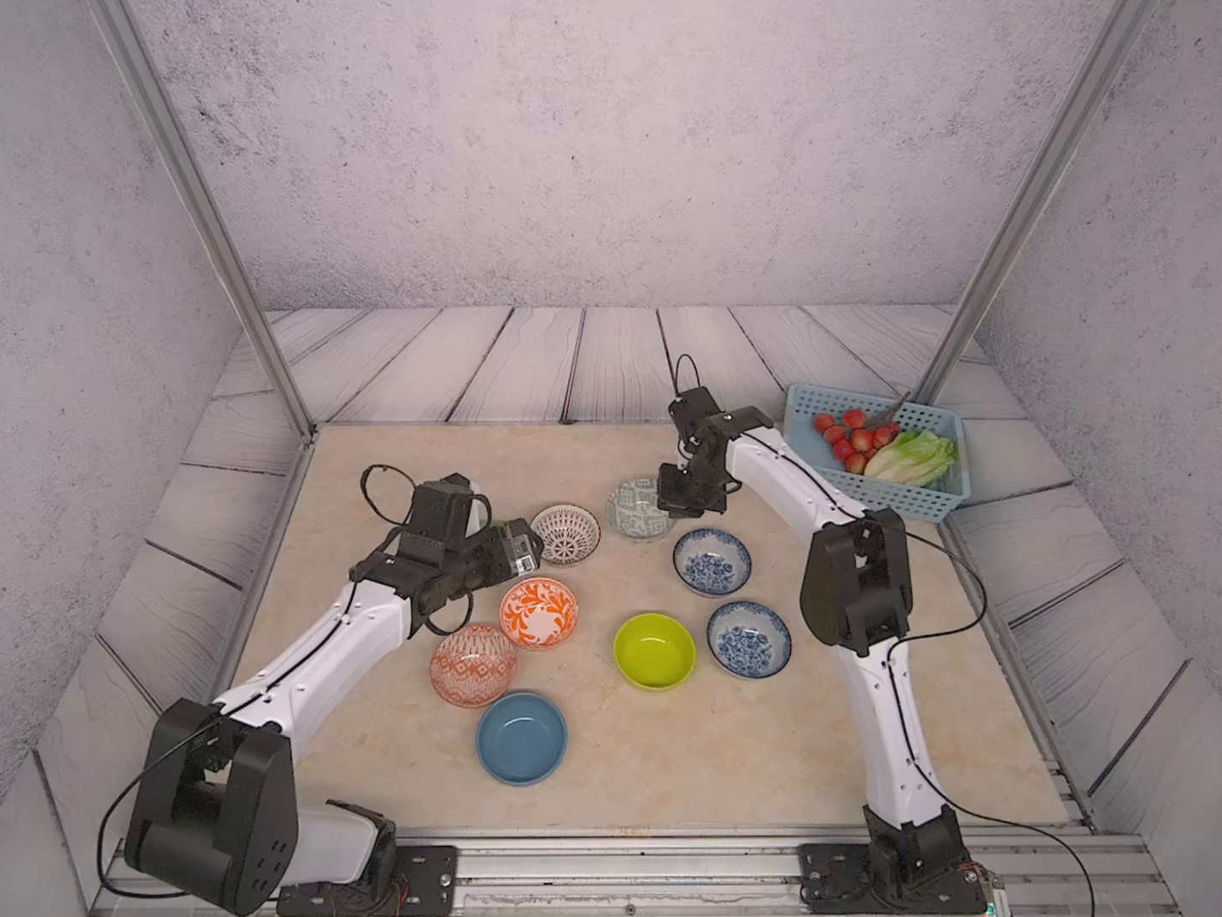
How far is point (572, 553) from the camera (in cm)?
103.5
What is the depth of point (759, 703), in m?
0.885
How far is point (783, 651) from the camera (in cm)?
89.5
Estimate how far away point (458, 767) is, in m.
0.838
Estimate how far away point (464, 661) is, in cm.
91.4
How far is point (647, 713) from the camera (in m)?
0.880
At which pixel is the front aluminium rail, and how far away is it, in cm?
(519, 876), 75.7 cm
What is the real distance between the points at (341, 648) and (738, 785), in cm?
56.5
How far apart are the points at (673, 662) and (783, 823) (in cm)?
23.4
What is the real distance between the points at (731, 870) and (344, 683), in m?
0.533
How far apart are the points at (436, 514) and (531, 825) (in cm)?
42.6
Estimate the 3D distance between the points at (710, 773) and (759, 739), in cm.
8.3
